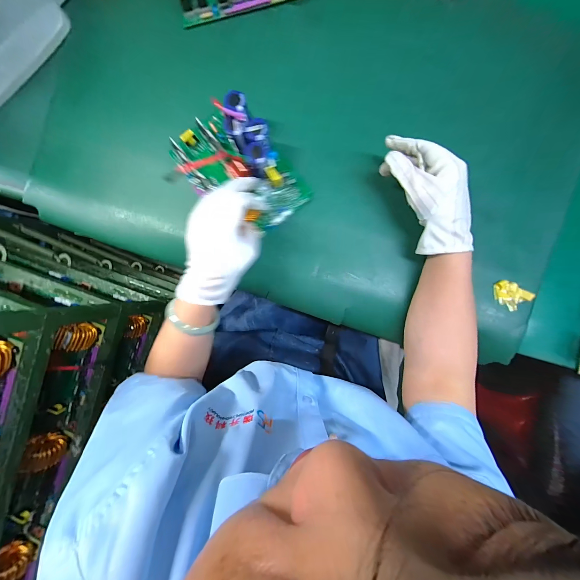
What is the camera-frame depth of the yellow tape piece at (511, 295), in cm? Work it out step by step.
Edges: (497, 281), (531, 302)
Physical size across the line of sight ≈ 6.0 cm
Size in the image = √((531 - 497)² + (302 - 281)²) = 40 px
Focal length ≈ 260 px
Depth = focal length · physical size / size in the image = 260 · 6.0 / 40 = 39.0 cm
